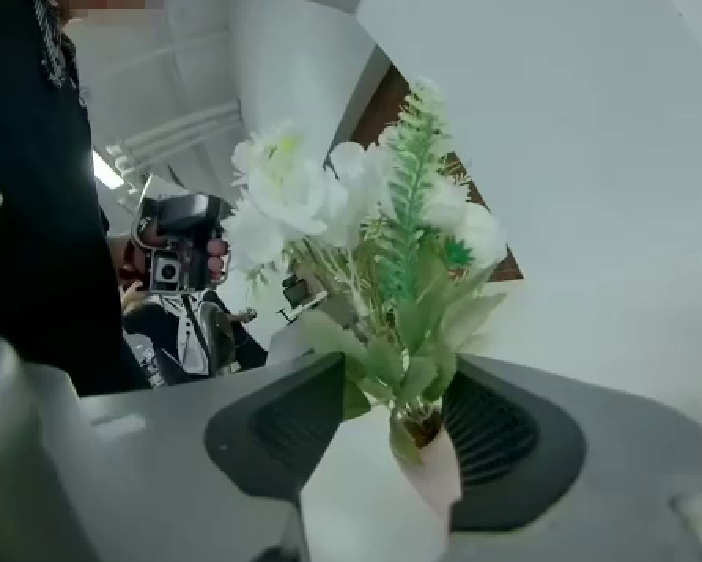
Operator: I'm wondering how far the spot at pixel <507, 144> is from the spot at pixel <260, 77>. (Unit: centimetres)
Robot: 154.1 centimetres.
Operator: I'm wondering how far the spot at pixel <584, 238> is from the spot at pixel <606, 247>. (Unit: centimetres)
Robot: 4.0 centimetres.
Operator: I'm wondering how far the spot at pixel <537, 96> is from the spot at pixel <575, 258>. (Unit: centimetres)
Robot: 28.5 centimetres.
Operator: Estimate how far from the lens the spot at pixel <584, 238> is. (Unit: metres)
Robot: 0.273 metres.
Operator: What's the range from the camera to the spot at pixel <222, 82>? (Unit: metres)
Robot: 1.663 metres.
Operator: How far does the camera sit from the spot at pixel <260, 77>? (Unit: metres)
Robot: 1.114 metres.
